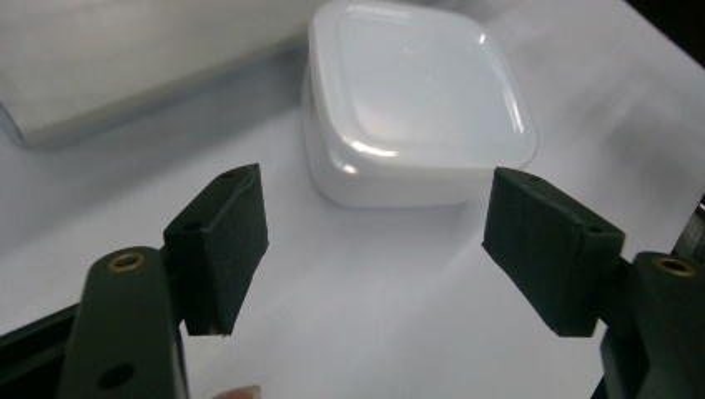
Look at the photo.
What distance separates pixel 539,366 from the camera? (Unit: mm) Approximately 213 mm.
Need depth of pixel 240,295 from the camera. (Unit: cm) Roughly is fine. That's 9 cm.
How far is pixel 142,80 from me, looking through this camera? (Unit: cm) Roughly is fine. It's 20 cm away.
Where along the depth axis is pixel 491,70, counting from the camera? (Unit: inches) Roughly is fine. That's 8 in.
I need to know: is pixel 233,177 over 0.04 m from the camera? Yes
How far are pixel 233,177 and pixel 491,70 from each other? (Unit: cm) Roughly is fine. That's roughly 18 cm.
